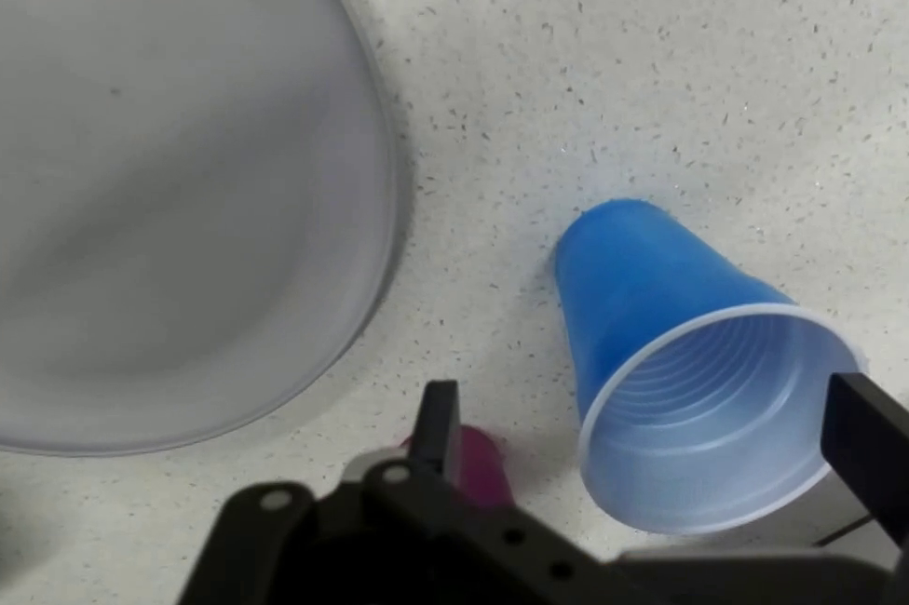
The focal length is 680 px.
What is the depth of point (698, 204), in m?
0.289
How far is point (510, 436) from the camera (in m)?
0.349
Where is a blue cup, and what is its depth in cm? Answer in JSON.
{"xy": [709, 359], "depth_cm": 25.7}
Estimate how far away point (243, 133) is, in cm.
24.6
